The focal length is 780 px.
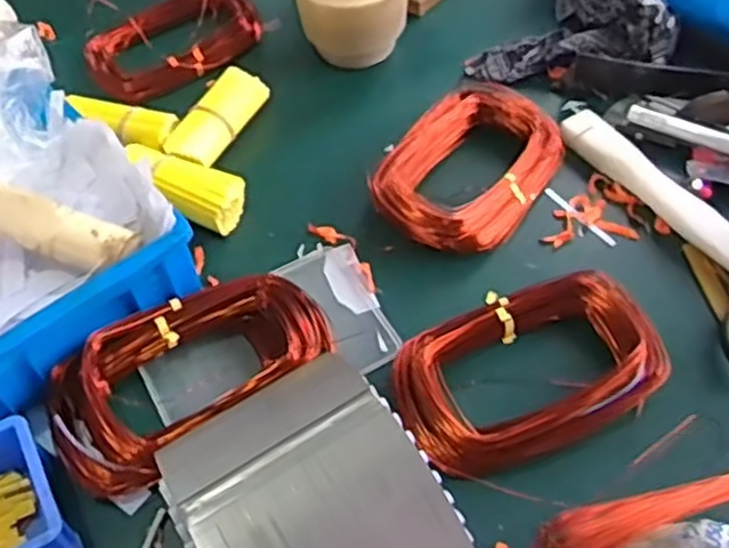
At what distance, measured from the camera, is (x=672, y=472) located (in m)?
0.540

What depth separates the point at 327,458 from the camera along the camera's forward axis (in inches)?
13.49

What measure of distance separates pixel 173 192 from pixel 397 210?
7.37 inches

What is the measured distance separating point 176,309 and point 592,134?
0.388 metres

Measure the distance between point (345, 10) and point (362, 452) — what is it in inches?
20.19

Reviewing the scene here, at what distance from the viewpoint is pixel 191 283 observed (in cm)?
62.2

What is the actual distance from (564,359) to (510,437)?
9.6 centimetres

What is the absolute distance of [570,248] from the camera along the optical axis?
0.659 m

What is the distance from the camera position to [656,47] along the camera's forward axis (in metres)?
0.764

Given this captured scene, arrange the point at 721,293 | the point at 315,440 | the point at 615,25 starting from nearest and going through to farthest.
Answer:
the point at 315,440, the point at 721,293, the point at 615,25

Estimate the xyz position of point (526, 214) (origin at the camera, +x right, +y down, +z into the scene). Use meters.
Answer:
(0.142, -0.053, 0.686)

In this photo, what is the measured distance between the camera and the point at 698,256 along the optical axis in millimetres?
642

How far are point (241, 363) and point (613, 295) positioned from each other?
285 mm

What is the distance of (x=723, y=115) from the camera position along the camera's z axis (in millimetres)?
709

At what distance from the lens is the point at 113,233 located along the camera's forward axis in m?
0.571

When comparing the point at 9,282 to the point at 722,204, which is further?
the point at 722,204

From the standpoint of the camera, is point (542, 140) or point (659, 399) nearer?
point (659, 399)

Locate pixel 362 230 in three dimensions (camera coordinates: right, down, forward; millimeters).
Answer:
(-2, -38, 679)

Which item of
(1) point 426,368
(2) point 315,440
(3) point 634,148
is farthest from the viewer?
(3) point 634,148

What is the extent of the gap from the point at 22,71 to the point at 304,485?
51.0cm

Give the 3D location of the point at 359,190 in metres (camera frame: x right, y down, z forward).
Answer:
(-0.004, -0.076, 0.709)

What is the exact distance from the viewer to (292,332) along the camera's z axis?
0.578 metres

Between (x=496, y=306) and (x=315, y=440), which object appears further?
(x=496, y=306)
